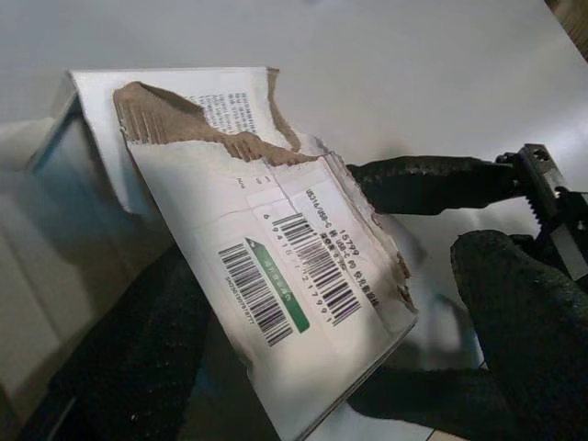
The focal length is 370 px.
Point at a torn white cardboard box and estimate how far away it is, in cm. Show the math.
Location: (299, 273)
Edges: (153, 71), (364, 376)
Span in the image = √((364 − 153)² + (376 − 71)²) = 371 px
Real span ≈ 10.0 cm
Distance = focal length × real span / span in the image = 370 × 10.0 / 371 = 10.0 cm
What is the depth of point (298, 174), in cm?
12.3
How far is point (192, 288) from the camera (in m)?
0.076
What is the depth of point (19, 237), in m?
0.083
